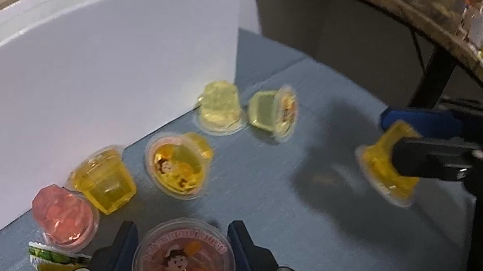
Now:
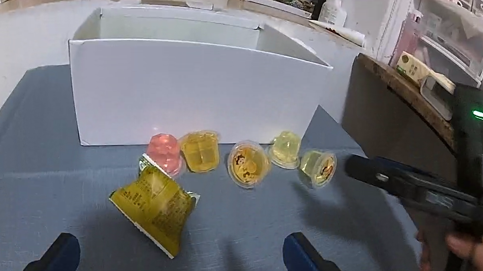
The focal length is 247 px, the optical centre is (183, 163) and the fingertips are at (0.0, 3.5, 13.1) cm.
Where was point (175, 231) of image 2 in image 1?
out of view
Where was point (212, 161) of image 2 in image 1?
[127, 186]
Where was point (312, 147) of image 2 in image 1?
[252, 83]
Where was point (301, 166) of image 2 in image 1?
[251, 119]
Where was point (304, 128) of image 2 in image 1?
[232, 65]
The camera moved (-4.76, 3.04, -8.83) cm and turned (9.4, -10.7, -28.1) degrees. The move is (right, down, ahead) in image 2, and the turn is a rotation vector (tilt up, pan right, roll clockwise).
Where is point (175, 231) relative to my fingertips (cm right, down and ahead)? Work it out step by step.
In image 1: out of view, so can't triangulate
Estimated depth ≈ 18.9 cm
Right of the camera ≈ -0.6 cm
Down from the camera ≈ 5.4 cm
From the fingertips = (right, down, depth) - fingertips = (-0.6, 5.4, 18.9) - (0.0, 3.5, 13.1) = (-0.6, 1.9, 5.8) cm
Between the fingers? no
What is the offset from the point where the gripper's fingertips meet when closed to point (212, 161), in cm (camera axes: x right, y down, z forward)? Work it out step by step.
In image 1: (127, 186)
Lens distortion: small
Without the rotation = (127, 186) rotated by (-9.4, 10.7, 28.1) degrees = (158, 207)
Parallax in x = 158 - 212 = -54 px
Pixels from centre = 158 - 183 = -25 px
Depth = (focal length · move right - pixels from centre · move ahead) / parallax = (247 · (-4.76) - (-25) · (-8.83)) / (-54) = (-1175.72 - 220.75) / (-54) = -1396.47 / (-54) = 25.9 cm
Right of the camera = (x - centre x) · depth / focal length = (212 - 183) · 25.9 / 247 = 3.0 cm
Down from the camera = (y - centre y) · depth / focal length = (161 - 163) · 25.9 / 247 = -0.2 cm
From the fingertips = (right, down, depth) - fingertips = (3.0, -0.2, 25.9) - (0.0, 3.5, 13.1) = (3.0, -3.7, 12.8) cm
Between the fingers? no
